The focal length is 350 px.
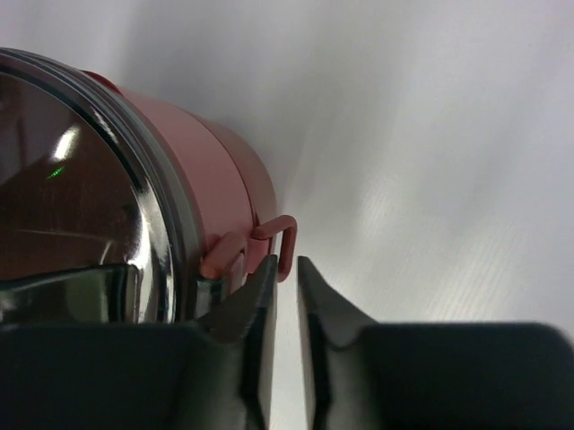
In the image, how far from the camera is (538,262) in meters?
0.261

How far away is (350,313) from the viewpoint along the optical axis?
0.086 m

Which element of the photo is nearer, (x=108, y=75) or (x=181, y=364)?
(x=181, y=364)

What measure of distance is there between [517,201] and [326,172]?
0.143m

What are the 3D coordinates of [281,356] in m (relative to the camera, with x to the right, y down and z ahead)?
(-0.008, 0.119, 0.302)

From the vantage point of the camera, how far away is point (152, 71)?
280 millimetres

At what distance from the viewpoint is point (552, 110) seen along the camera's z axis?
245mm

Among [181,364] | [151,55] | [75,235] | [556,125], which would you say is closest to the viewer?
[181,364]

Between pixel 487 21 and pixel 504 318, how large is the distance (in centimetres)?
22.0

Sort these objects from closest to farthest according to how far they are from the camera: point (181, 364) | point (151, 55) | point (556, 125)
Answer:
1. point (181, 364)
2. point (556, 125)
3. point (151, 55)

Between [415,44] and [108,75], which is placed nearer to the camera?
[415,44]

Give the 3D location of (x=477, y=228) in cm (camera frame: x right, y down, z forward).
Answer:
(14.1, 0.8, 26.4)

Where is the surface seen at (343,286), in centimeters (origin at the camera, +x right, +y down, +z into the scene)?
(4.2, 5.5, 28.5)

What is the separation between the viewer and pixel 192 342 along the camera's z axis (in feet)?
0.126

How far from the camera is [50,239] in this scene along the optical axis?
0.123 metres

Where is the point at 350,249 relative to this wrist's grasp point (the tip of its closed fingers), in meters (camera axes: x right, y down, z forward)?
(0.049, 0.005, 0.130)

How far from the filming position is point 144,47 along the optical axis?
27.8 cm

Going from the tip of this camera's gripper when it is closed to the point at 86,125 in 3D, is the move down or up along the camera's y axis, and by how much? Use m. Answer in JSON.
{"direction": "up", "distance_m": 0.047}

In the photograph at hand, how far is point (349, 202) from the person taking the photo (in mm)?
274

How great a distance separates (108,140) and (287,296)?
21.6 centimetres

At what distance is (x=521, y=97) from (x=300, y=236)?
18.9 cm

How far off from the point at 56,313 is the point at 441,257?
0.253 metres

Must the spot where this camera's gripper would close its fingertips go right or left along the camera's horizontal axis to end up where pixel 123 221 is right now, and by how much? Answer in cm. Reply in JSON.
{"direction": "left", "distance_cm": 5.2}

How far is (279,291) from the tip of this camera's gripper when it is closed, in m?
0.150

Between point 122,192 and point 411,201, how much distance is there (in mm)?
214

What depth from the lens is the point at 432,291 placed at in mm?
275

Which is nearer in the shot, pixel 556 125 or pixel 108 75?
pixel 556 125
